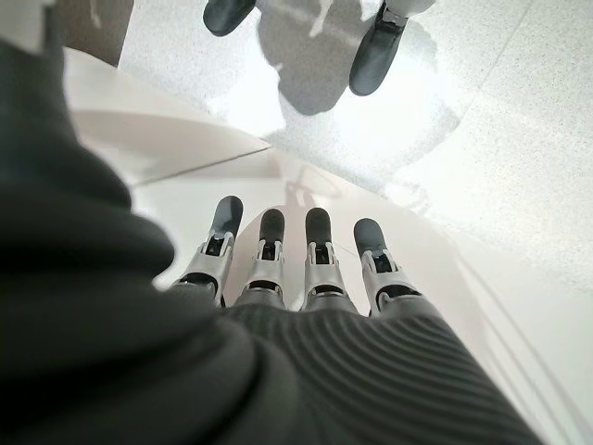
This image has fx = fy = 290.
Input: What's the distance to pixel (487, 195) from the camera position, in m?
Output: 0.559 metres
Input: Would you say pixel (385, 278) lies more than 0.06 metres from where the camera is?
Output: Yes
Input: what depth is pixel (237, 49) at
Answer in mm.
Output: 585 millimetres
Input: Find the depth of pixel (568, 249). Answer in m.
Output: 0.546 metres
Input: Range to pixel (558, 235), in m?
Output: 0.546 metres
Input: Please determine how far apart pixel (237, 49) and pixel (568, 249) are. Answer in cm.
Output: 72.2 centimetres
